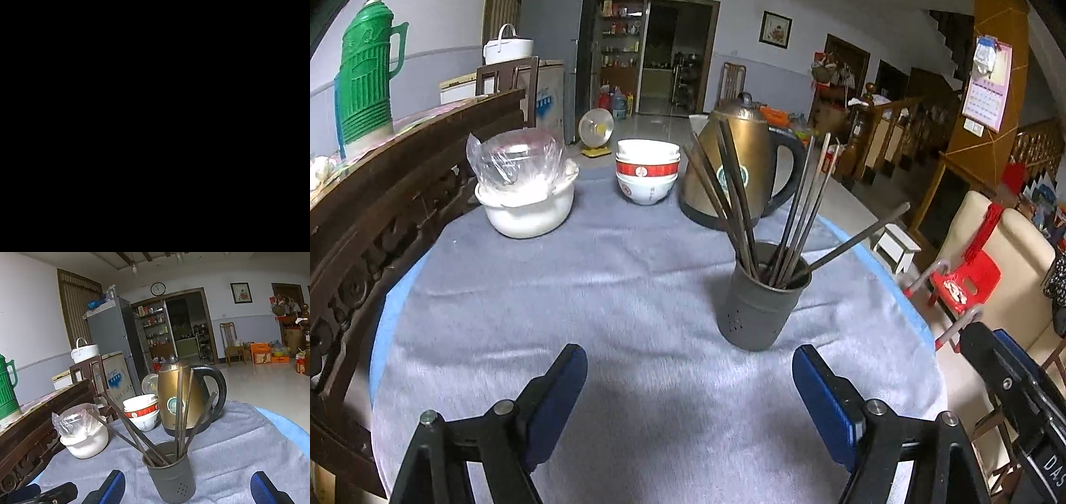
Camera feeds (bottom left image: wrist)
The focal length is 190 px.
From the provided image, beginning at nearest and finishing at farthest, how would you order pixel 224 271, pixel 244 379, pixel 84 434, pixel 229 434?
pixel 229 434 < pixel 84 434 < pixel 244 379 < pixel 224 271

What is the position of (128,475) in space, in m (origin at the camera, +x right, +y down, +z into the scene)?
(-0.072, 0.233, 0.408)

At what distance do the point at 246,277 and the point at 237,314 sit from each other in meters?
1.11

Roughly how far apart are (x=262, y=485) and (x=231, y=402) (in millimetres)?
613

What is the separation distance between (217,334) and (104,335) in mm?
2805

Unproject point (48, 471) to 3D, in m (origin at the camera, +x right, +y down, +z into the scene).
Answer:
(-0.396, 0.296, 0.521)

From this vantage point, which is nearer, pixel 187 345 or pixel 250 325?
pixel 250 325

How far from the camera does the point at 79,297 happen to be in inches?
114.90

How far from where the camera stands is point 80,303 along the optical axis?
2940 mm

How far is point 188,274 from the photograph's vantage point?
4.14m

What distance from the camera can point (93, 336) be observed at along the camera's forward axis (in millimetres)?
3014

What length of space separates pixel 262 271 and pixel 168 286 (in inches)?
97.63

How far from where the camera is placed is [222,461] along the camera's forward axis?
0.36 metres

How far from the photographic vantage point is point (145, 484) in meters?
0.36

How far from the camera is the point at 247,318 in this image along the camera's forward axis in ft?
13.58

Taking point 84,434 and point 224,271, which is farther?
point 224,271

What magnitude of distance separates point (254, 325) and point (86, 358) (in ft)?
13.34

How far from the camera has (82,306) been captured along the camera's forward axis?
3000 millimetres

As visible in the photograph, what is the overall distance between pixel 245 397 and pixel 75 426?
2.10 m

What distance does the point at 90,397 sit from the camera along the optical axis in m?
1.04

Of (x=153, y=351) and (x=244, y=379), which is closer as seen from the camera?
(x=244, y=379)

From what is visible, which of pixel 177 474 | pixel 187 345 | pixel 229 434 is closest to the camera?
pixel 177 474

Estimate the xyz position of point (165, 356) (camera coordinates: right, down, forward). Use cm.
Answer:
(24.6, -53.6, 465.6)
